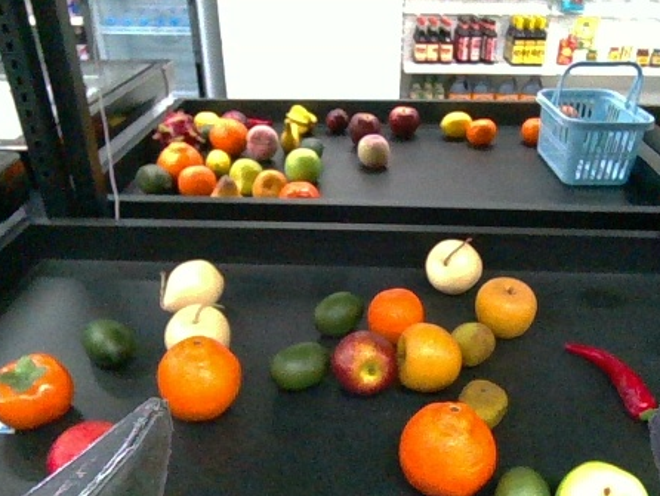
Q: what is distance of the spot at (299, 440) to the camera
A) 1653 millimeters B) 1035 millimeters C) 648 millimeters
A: C
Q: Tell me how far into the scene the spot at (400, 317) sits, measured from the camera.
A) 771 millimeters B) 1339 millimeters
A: A
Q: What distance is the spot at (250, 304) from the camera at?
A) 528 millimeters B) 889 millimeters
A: B
